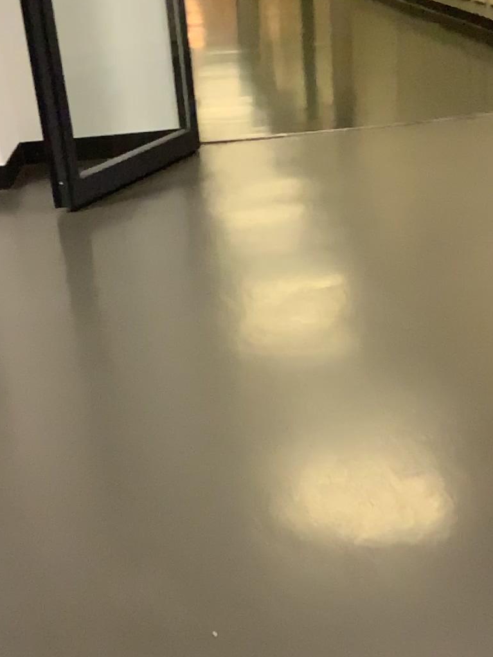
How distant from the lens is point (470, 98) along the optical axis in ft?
16.0

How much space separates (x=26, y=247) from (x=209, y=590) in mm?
1945

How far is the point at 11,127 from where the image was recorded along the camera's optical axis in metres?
4.05

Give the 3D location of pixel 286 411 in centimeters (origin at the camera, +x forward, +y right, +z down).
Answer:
(206, 8, 17)

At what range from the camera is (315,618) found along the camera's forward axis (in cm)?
144

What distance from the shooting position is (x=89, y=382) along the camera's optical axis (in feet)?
7.42

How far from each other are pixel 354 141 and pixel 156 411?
2.44 meters

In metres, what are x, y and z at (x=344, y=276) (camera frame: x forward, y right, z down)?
(2.78, 0.27, -0.14)

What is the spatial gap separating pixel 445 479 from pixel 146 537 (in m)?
0.53

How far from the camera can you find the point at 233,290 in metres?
2.73

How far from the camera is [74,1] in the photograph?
415 cm

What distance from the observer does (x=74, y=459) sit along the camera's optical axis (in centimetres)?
194

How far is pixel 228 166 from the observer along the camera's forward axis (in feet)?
13.2

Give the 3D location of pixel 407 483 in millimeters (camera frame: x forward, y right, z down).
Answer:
(1759, 279, 271)

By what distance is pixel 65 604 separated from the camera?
59.9 inches
